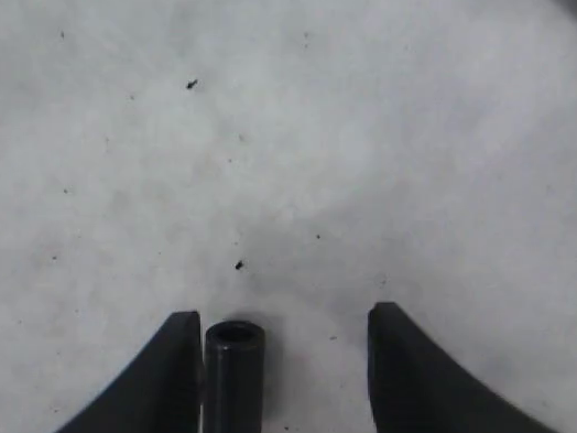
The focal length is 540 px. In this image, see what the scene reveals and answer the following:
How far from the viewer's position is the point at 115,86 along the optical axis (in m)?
0.146

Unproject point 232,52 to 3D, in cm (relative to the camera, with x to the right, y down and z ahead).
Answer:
(-1.5, -4.4, 14.2)

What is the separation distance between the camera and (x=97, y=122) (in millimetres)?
149

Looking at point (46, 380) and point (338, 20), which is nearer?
point (338, 20)

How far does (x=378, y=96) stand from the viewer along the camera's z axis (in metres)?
0.142

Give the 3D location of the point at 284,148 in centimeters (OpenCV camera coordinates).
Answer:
(-0.1, -1.9, 14.7)

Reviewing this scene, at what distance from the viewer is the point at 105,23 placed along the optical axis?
0.467 feet

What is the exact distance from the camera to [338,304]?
0.513 ft

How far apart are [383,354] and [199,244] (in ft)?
0.232

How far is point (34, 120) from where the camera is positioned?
150mm

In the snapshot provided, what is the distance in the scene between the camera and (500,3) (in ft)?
0.443

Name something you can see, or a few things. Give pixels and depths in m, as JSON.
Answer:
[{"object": "black sleeve", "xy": [233, 385], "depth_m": 0.149}]

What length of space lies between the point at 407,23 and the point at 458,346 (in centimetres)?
9.0

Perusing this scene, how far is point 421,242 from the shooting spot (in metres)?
0.150

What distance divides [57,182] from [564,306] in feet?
0.476

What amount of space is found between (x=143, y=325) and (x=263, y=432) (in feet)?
0.159
